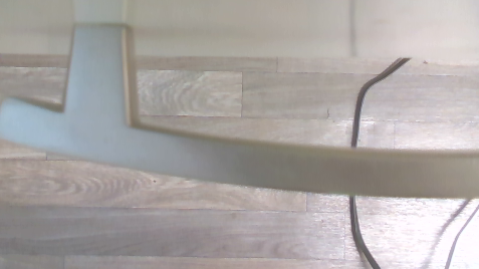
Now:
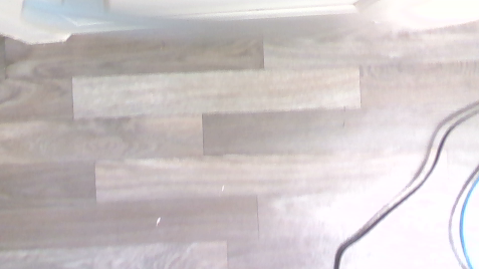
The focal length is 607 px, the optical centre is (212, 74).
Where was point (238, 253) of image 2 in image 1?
[254, 84]
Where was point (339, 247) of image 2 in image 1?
[364, 84]
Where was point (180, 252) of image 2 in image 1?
[192, 78]
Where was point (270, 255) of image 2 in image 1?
[289, 88]
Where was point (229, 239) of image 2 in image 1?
[245, 68]
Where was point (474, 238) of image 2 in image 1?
out of view
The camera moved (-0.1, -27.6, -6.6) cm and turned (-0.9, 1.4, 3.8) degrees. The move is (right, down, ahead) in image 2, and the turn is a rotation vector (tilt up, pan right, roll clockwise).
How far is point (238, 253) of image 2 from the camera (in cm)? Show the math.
In image 1: (254, 84)
Lens distortion: small
With the camera's turn undone = (254, 84) rotated by (0.9, -1.4, -3.8) degrees = (239, 72)
Disparity in y = 72 - 253 = -181 px
Pixels from centre = 72 - 74 = -2 px
Depth = (focal length * move down - pixels from centre * move ahead) / disparity = (607 * (-27.6) - (-2) * (-6.6)) / (-181) = (-16753.2 - 13.2) / (-181) = -16766.4 / (-181) = 92.6 cm
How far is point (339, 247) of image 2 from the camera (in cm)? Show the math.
In image 1: (364, 84)
Lens distortion: small
With the camera's turn undone = (364, 84) rotated by (0.9, -1.4, -3.8) degrees = (348, 65)
Disparity in y = 65 - 247 = -182 px
Pixels from centre = 65 - 74 = -9 px
Depth = (focal length * move down - pixels from centre * move ahead) / disparity = (607 * (-27.6) - (-9) * (-6.6)) / (-182) = (-16753.2 - 59.4) / (-182) = -16812.6 / (-182) = 92.4 cm
